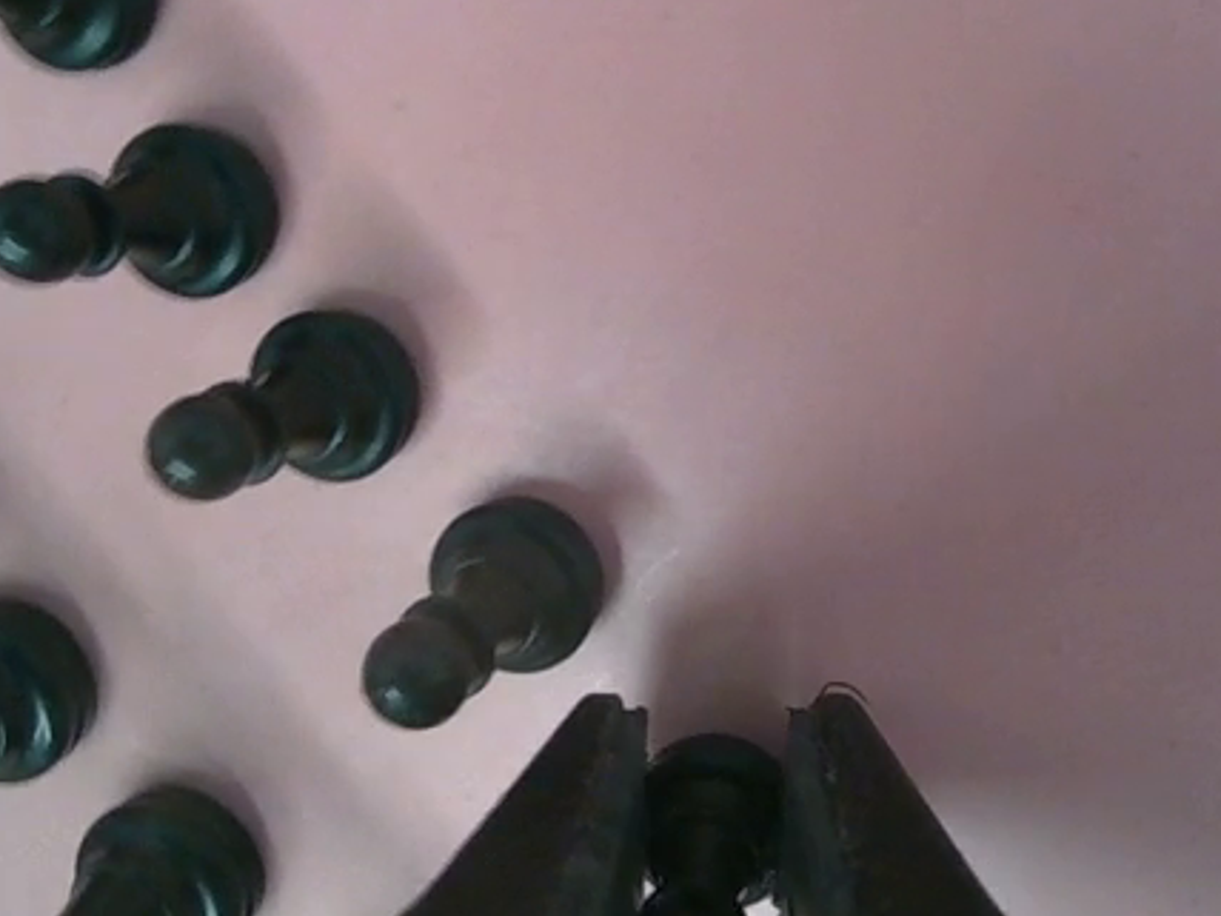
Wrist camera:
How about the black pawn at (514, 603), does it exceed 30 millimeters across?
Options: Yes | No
No
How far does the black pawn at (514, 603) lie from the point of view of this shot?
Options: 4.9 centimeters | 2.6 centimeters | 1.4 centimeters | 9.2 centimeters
9.2 centimeters
